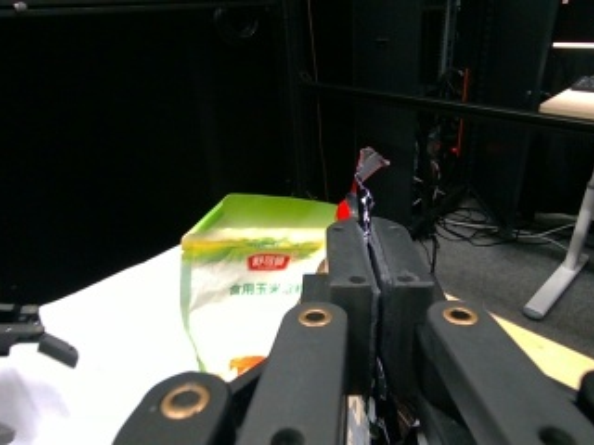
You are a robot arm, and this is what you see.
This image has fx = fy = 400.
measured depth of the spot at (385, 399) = 7.9 centimeters
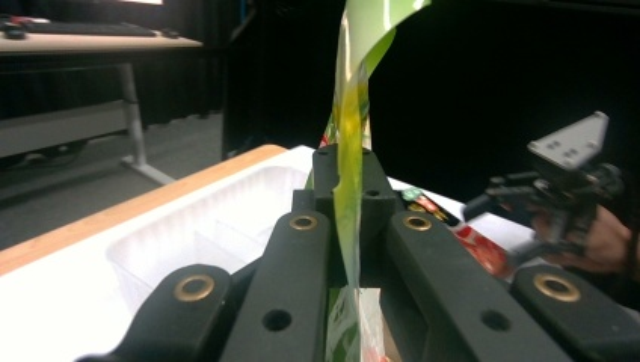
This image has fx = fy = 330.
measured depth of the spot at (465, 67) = 76.7 centimeters
